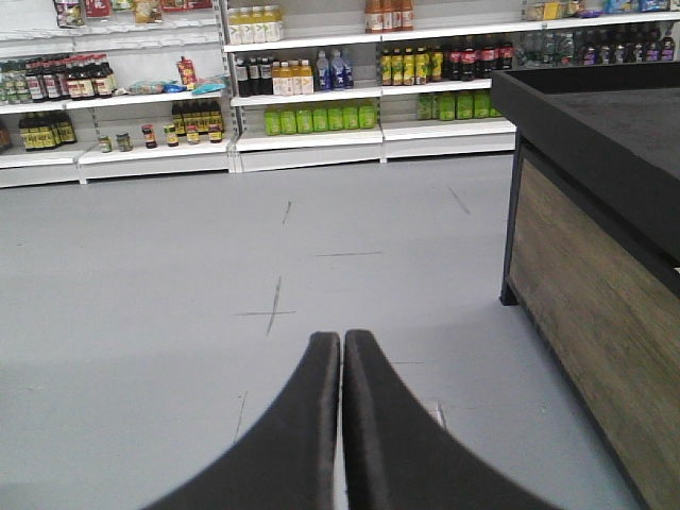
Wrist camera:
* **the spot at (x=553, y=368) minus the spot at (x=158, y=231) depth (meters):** -1.03
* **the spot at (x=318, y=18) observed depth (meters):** 3.26
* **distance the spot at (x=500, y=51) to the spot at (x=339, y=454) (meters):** 3.38
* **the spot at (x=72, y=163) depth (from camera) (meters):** 3.18
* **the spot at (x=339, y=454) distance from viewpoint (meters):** 0.11
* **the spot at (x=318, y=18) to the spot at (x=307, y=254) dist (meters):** 1.78
